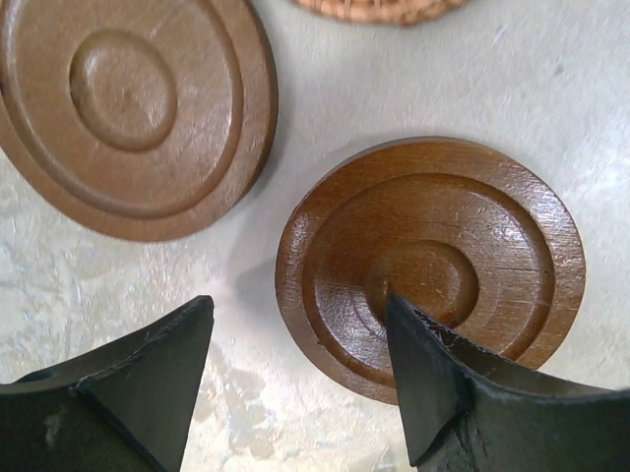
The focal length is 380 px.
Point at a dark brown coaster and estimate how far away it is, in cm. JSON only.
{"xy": [438, 221], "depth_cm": 13.5}
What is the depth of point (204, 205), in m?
0.14
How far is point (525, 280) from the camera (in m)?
0.14
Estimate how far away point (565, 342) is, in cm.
15.0
